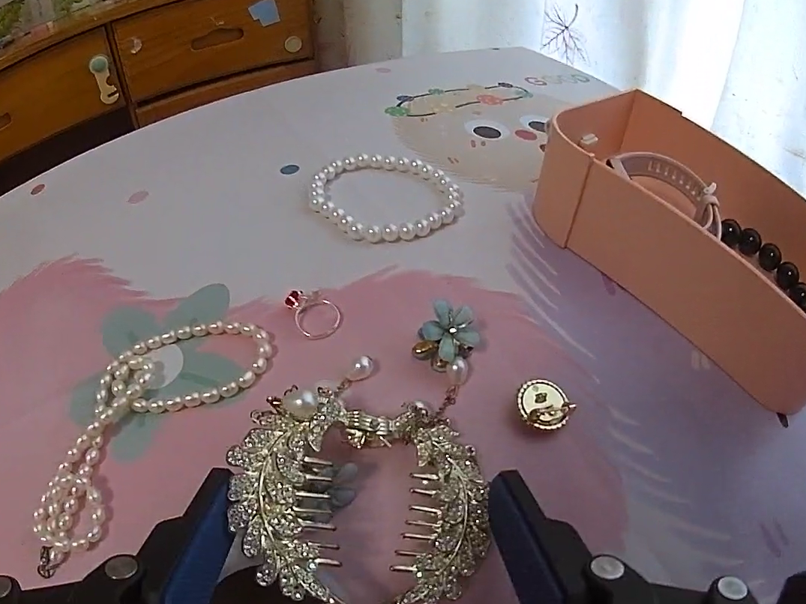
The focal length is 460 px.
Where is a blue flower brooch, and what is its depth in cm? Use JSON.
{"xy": [450, 331], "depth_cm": 15.5}
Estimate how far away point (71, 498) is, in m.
0.13
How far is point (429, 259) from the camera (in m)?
0.20
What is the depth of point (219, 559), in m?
0.10
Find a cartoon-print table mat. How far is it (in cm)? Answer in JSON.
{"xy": [642, 522], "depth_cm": 12.1}
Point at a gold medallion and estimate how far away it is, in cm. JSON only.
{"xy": [544, 402], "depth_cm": 14.6}
